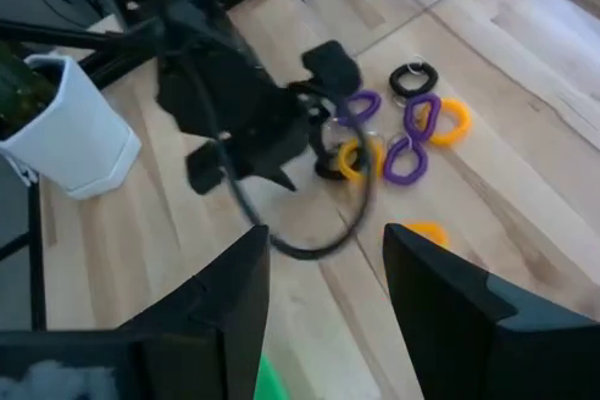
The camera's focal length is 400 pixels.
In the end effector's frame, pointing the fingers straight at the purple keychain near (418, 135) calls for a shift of 11.5 cm right and 4.7 cm down.
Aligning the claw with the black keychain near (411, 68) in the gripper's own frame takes 12.1 cm right and 1.4 cm up.
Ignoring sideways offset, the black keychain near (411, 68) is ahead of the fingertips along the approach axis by 37.3 cm.
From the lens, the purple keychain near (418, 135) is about 40.8 cm away.
